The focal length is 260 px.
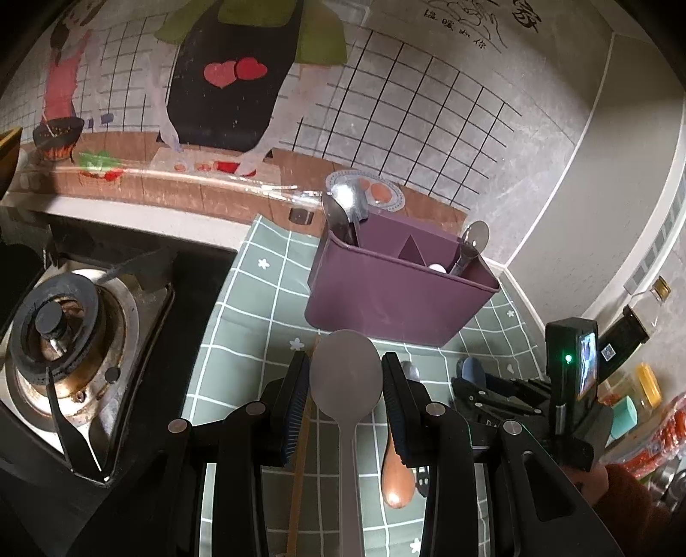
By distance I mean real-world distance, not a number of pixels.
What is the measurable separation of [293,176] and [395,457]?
0.347 meters

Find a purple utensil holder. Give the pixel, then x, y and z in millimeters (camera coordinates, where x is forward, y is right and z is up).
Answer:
(398, 295), at (237, 49, -5)

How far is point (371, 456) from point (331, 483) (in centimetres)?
4.2

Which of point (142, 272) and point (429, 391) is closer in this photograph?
point (142, 272)

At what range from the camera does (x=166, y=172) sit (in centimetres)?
29.7

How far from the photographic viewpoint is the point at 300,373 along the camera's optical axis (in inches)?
4.00

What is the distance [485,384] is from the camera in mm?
261

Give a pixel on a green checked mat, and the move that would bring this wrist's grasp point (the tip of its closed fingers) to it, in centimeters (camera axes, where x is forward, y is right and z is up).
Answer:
[266,291], offset (14.3, -8.3, 3.2)

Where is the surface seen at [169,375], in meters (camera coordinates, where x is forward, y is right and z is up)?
(0.171, -0.141, -0.069)

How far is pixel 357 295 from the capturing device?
0.772 feet

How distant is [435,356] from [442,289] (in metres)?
0.099

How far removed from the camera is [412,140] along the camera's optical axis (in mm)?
303

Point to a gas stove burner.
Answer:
(59,325)

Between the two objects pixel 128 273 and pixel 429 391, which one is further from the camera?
pixel 429 391

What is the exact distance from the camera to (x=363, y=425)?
20.3 centimetres

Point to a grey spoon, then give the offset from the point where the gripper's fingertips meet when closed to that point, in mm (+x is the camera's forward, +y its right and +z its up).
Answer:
[346, 377], offset (-17, 1, -5)

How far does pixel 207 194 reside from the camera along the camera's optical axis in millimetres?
324

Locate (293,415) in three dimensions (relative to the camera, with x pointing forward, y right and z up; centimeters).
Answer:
(8.0, -1.7, -4.2)

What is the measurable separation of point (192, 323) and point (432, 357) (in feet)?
0.845

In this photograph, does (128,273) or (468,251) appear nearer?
(128,273)

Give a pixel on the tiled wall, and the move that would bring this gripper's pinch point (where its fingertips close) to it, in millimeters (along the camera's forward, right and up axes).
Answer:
[428, 107], offset (139, 110, 272)

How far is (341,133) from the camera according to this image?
29.6cm
